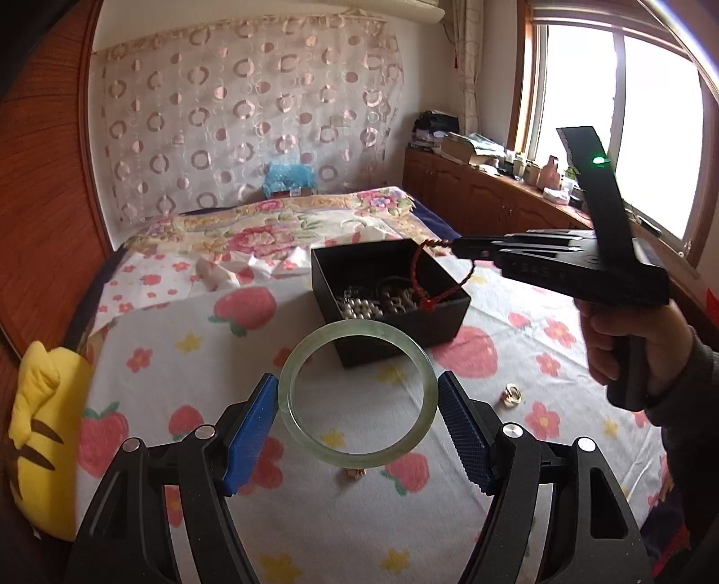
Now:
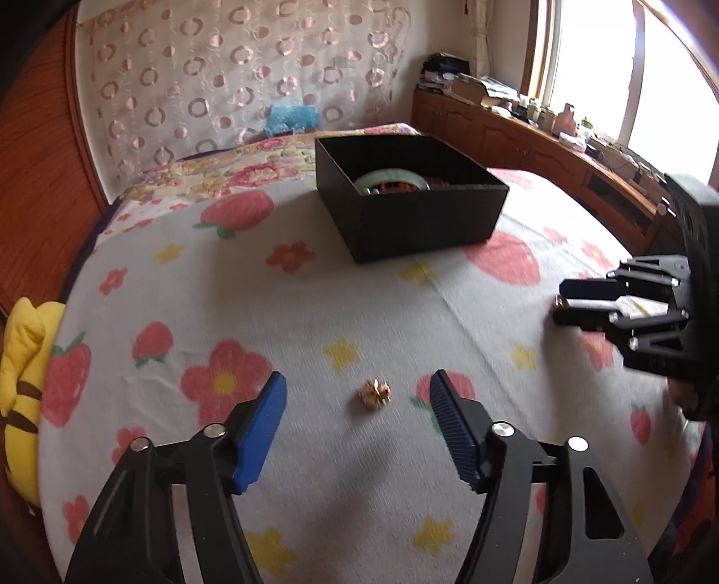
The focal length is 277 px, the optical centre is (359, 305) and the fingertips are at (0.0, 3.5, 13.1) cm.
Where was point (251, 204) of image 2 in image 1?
[257, 302]
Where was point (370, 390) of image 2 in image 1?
[352, 466]
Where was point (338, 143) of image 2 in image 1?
[329, 255]
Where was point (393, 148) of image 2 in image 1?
[377, 254]
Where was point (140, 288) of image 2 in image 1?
[167, 371]
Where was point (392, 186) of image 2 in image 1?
[375, 296]
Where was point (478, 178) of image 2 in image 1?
[447, 288]
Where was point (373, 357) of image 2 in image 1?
[355, 443]
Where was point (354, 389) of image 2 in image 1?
[341, 465]
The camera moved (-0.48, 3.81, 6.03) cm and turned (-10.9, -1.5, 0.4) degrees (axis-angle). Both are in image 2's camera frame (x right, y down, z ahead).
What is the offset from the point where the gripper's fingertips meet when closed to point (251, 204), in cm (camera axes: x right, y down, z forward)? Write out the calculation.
In image 1: (257, 302)
Lens distortion: too large to triangulate
Depth by eye ≈ 24.6 cm
Right of the camera ≈ -10.6 cm
Down from the camera ≈ -10.0 cm
Offset = (right, down, depth) - fingertips = (-10.6, -10.0, 24.6) - (0.0, 3.5, 13.1) = (-10.6, -13.5, 11.5) cm
Is that point where the fingertips would close? no
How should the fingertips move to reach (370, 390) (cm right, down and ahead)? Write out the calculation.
In image 1: (352, 466)
Lens distortion: too large to triangulate
Depth by eye ≈ 13.2 cm
Right of the camera ≈ 0.6 cm
Down from the camera ≈ 4.2 cm
Offset = (right, down, depth) - fingertips = (0.6, 4.2, 13.2) - (0.0, 3.5, 13.1) = (0.6, 0.7, 0.1) cm
Is that point where the fingertips would close? yes
